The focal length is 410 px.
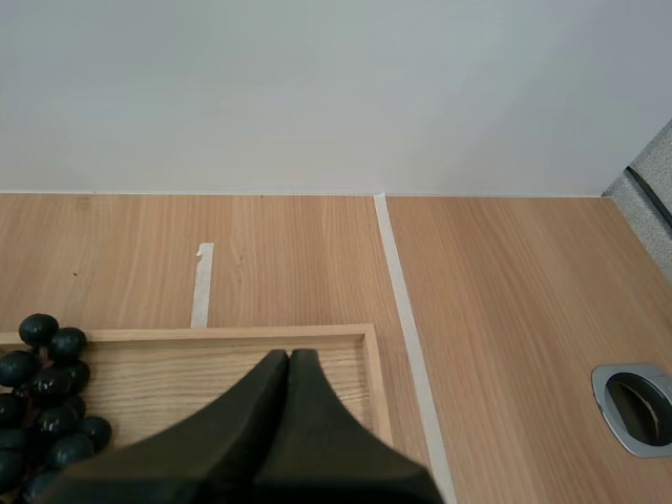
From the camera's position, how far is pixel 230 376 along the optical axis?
28.2cm

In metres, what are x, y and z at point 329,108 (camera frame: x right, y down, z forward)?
(-0.008, -0.118, 0.325)

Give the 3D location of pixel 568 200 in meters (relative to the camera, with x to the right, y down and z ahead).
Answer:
(0.252, -0.062, 0.443)

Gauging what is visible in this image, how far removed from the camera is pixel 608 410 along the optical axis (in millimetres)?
308

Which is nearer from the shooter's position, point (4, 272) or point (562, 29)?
point (562, 29)

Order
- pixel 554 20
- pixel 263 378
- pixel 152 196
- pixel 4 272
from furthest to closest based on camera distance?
1. pixel 152 196
2. pixel 4 272
3. pixel 554 20
4. pixel 263 378

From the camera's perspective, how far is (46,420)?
21.9cm

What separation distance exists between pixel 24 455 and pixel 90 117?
235 millimetres

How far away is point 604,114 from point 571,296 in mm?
165

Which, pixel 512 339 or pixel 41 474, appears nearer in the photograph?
pixel 41 474

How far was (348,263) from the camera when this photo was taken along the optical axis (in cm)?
36.0

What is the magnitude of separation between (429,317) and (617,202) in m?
0.278

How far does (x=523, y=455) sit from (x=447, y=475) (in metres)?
0.059

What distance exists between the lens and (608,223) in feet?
1.408

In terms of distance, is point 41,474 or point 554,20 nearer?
point 41,474

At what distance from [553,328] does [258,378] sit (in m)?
0.325

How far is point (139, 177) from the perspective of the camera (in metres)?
0.365

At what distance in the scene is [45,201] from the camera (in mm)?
361

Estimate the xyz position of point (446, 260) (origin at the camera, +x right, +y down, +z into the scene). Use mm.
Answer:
(99, 4, 375)

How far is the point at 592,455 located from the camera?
0.287 m

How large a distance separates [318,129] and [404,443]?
0.251 metres

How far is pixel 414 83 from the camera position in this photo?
31.4 centimetres

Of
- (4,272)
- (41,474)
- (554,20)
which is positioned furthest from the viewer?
(4,272)
